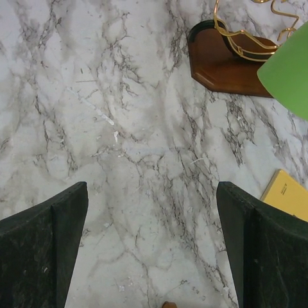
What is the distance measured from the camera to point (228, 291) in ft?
1.158

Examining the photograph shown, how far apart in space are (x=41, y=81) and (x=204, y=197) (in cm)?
30.2

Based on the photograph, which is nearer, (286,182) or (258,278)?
(258,278)

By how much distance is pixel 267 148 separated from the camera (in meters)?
0.445

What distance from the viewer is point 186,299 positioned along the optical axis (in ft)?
1.107

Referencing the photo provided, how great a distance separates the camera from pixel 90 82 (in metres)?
0.401

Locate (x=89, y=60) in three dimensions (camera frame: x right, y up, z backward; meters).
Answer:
(-0.104, 0.151, -0.412)

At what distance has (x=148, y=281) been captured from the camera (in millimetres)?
333

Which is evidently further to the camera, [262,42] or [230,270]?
[262,42]

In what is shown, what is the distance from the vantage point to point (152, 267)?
1.115 feet

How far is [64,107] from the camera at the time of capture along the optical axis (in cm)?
37.8

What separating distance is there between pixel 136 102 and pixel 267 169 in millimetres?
252

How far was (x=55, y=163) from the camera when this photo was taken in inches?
13.84

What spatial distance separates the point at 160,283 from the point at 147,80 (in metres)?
0.311

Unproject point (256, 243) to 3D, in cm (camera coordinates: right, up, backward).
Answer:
(3.7, -3.2, -8.9)

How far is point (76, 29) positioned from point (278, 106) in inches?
15.53

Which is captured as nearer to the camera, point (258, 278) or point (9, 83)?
point (258, 278)
